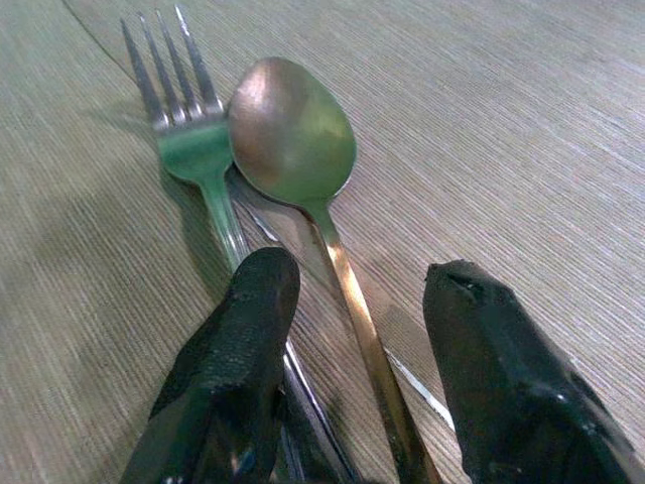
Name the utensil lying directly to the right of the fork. A spoon
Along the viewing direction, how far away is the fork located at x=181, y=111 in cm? About 14.7 cm.
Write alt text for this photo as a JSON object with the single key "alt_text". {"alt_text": "Two black gripper fingers reaching over a metal fork and spoon on a ribbed, beige-grey surface"}
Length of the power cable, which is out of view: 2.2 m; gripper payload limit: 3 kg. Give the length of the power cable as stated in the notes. 2.2 m
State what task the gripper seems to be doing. Picking up cutlery
